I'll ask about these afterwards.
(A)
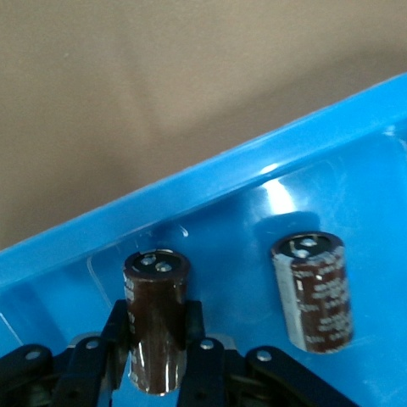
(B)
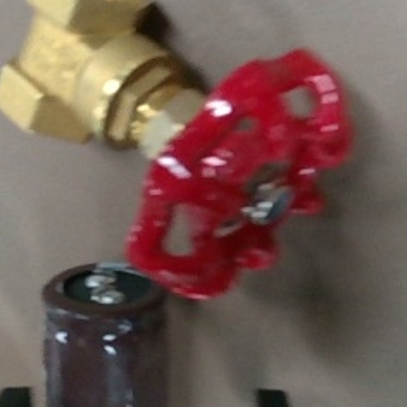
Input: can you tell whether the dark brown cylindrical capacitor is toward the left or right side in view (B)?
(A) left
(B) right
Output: (A) left
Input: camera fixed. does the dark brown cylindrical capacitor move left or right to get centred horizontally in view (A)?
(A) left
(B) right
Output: (A) left
